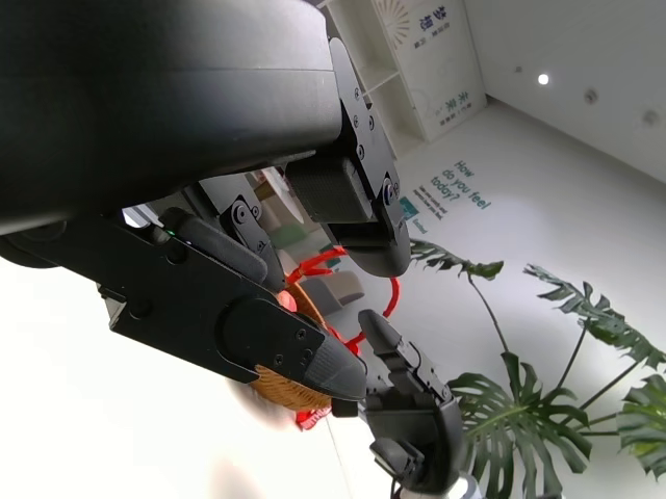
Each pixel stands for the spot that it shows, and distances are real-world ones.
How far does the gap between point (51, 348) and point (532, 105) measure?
4151mm

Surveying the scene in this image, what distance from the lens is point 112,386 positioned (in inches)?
12.07

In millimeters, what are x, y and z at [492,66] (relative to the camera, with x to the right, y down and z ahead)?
(1458, -1744, 3881)

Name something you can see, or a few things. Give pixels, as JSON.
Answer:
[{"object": "basket", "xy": [287, 390]}]

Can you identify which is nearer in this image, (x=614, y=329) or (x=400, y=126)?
(x=614, y=329)

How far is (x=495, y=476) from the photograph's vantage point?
4.388 feet

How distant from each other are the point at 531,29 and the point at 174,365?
371.2 centimetres

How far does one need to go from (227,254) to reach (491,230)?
3.43m

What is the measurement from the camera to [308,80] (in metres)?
0.09

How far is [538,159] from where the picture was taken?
350.6 centimetres

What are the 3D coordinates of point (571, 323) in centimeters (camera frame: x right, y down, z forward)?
(147.5, 47.1, 259.2)

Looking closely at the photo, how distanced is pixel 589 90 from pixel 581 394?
7.064 feet

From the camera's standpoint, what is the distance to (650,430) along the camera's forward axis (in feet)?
4.45

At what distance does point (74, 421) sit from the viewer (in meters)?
0.26

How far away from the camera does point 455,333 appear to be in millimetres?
2918

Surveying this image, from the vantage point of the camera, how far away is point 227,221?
157mm

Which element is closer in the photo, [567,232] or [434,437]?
[434,437]

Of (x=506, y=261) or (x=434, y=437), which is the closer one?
(x=434, y=437)
